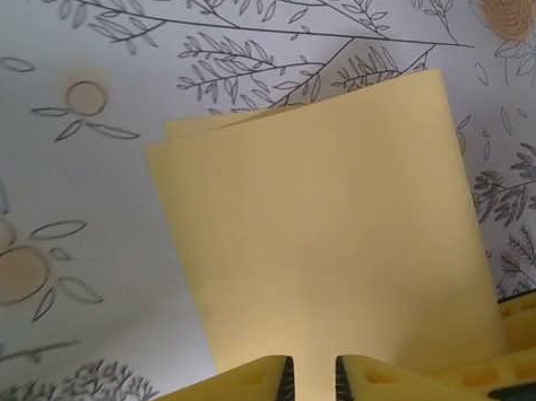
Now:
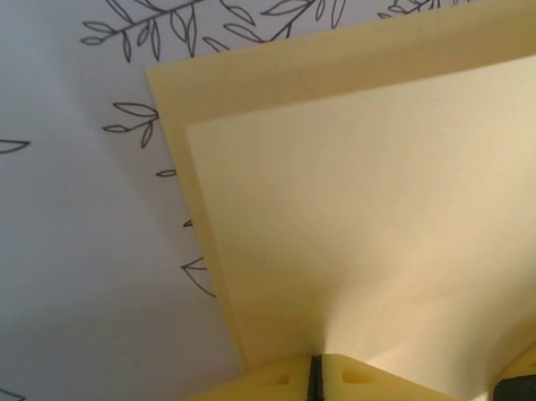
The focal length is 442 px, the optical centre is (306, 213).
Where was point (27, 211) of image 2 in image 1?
[130, 175]
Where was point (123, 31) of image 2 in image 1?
[199, 84]
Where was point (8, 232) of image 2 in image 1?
[117, 185]
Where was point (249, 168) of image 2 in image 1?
[258, 174]
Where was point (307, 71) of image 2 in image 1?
[296, 123]
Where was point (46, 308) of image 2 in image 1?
[128, 240]
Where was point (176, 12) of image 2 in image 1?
[228, 79]
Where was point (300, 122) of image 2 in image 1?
[290, 151]
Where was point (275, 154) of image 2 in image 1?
[274, 168]
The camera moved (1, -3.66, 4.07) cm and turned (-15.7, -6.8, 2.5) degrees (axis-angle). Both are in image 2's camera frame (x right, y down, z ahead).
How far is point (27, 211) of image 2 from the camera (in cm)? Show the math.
Same point in image 1: (130, 175)
Lens distortion: small
Without the rotation = (130, 175) rotated by (15.7, 6.8, -2.5) degrees = (176, 58)
Parallax in y = 58 - 211 = -153 px
Pixels from centre = 58 - 213 = -155 px
Depth = (focal length * move down - pixels from centre * move ahead) / parallax = (442 * (-3.66) - (-155) * 4.07) / (-153) = (-1617.72 - (-630.85)) / (-153) = -986.87 / (-153) = 6.5 cm
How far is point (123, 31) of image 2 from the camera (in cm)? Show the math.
Same point in image 1: (199, 84)
Lens distortion: small
Without the rotation = (199, 84) rotated by (15.7, 6.8, -2.5) degrees = (235, -53)
Parallax in x = 235 - 123 = 112 px
Pixels from centre = 235 - 306 = -71 px
Depth = (focal length * move right - pixels from centre * move ahead) / parallax = (442 * 1 - (-71) * 4.07) / 112 = (442 - (-288.97)) / 112 = 730.97 / 112 = 6.5 cm
